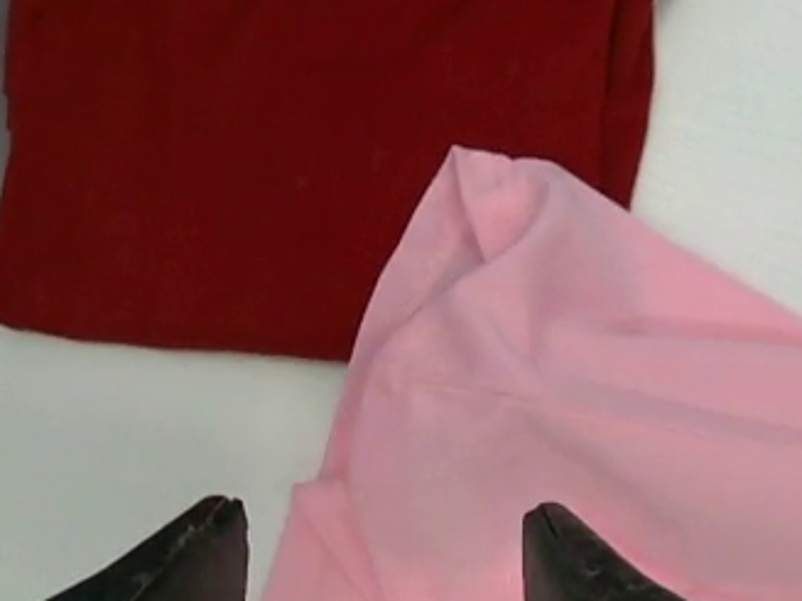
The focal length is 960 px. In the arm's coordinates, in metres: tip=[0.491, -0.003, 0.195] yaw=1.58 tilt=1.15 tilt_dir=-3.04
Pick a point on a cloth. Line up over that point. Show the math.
Cloth: at (268, 11)
Where the gripper would land: (516, 593)
Offset right in the image ≈ -0.080 m
Offset up in the image ≈ 0.211 m
Image right, in the arm's axes = (cos(yaw), sin(yaw)) = (cos(1.58), sin(1.58)) = (-0.009, 1.000)
Image up, in the arm's axes = (-sin(yaw), cos(yaw)) = (-1.000, -0.009)
Move = offset right * image right + offset up * image up = -0.080 * (-0.009, 1.000) + 0.211 * (-1.000, -0.009) = (-0.210, -0.082) m
Goal = tip + move = (0.491, -0.003) + (-0.210, -0.082) = (0.281, -0.085) m
Distance to move = sqrt((-0.210)^2 + (-0.082)^2) = 0.225 m
Lined up before moving (within 0.02 m)? 0.225 >= 0.02, so no
